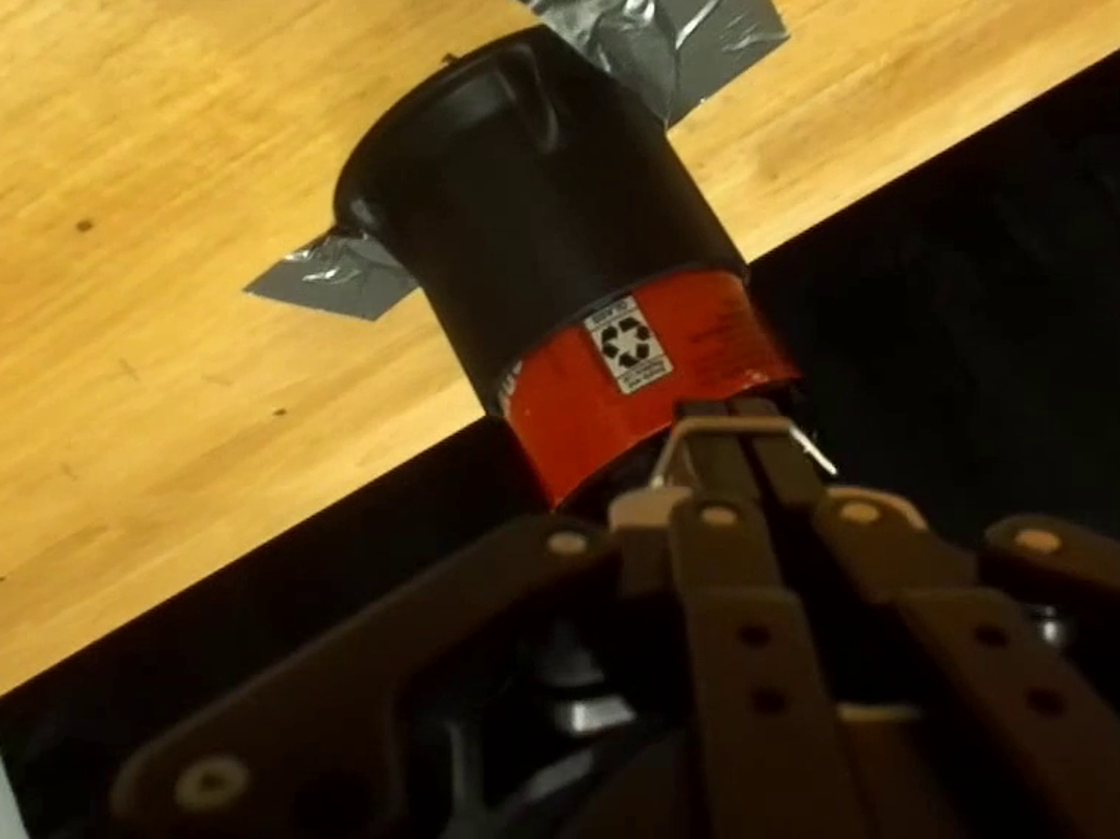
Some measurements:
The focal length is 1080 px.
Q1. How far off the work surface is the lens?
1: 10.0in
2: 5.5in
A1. 2

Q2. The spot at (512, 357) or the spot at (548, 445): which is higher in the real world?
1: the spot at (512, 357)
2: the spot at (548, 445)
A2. 2

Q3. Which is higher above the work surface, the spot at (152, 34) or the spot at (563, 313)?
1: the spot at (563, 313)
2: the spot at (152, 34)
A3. 1

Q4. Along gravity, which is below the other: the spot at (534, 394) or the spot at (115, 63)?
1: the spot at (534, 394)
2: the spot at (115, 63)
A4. 2

